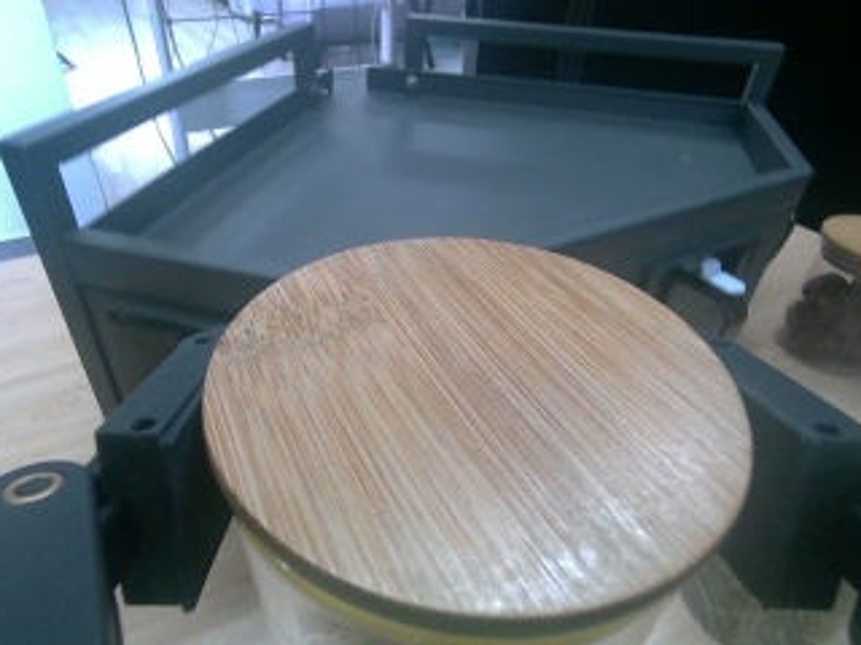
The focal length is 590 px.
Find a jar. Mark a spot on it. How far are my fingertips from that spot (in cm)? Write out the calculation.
Where the fingertips would meet: at (453, 361), depth: about 11.4 cm
Jar: at (477, 444), depth: about 6.5 cm
Forward = object depth - fingertip depth = 6.5 - 11.4 = -4.9 cm
Right of the fingertips: about -0.1 cm
Down from the fingertips: about 0.6 cm
Straight-line distance = sqrt(forward^2 + right^2 + down^2) = sqrt((-4.9)^2 + (-0.1)^2 + 0.6^2) = 4.9 cm
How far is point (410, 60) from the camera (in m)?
0.398
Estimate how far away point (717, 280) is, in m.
0.243
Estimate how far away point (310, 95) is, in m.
0.368
